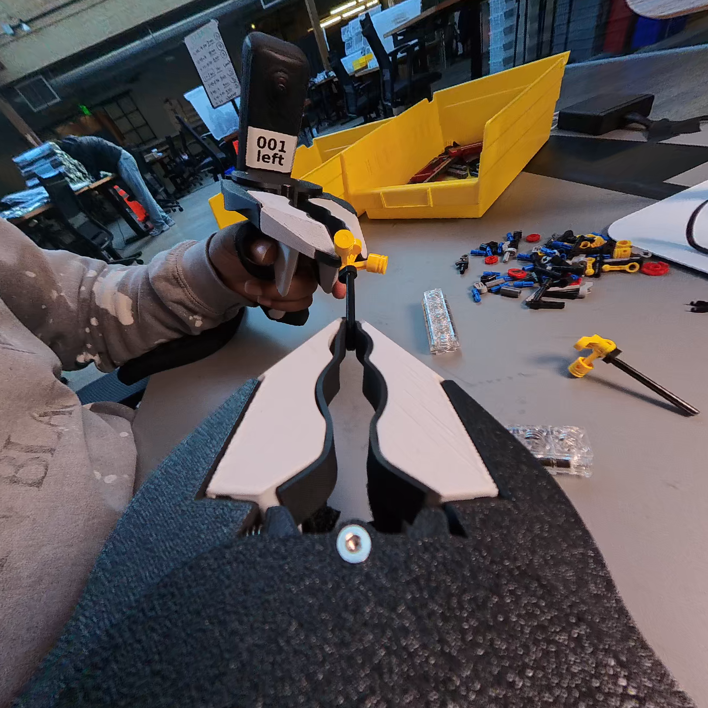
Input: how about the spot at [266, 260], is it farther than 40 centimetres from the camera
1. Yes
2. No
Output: 2.
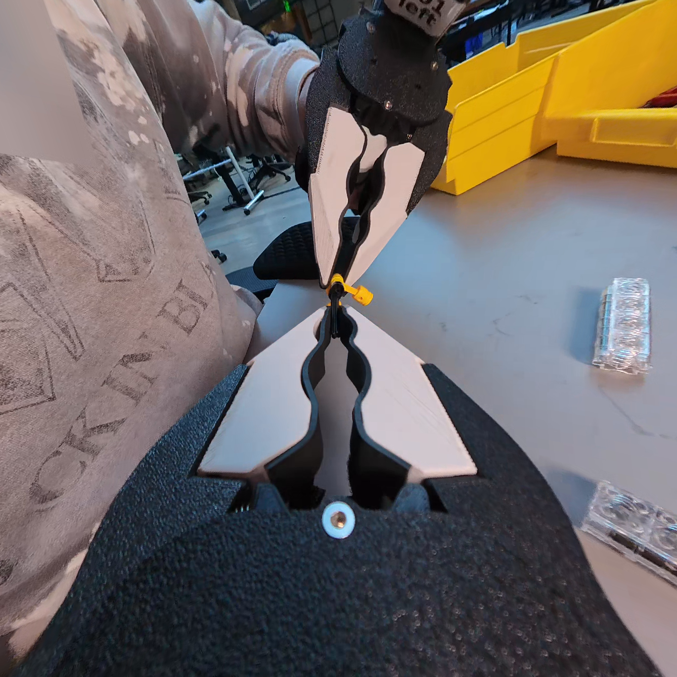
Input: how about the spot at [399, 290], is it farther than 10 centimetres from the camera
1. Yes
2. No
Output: 1.
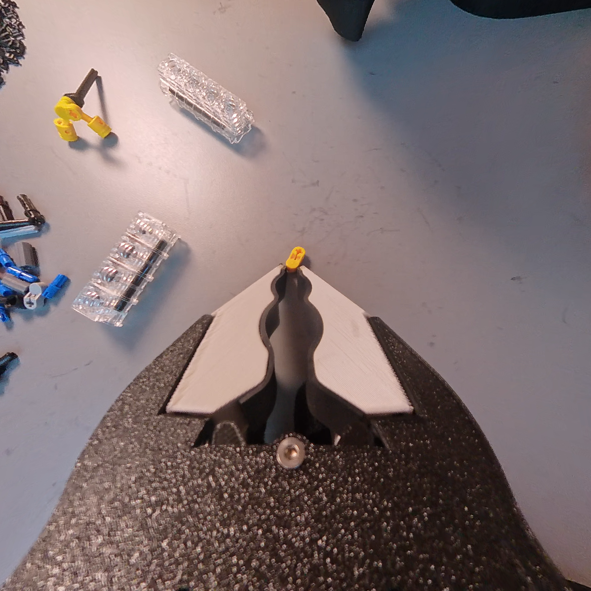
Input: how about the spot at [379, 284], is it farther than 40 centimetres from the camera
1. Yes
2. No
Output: 2.
